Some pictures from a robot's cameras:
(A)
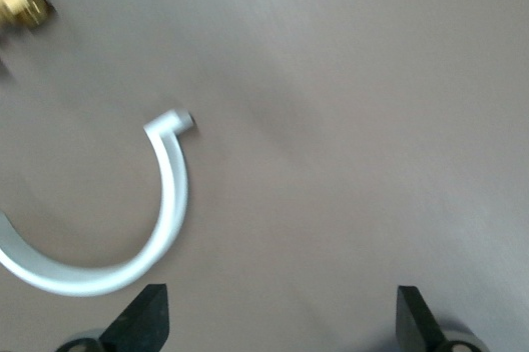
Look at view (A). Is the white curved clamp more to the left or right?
Left.
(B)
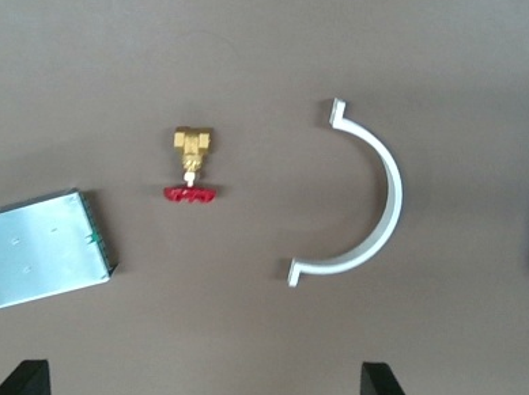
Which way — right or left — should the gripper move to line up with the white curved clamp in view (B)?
Right.
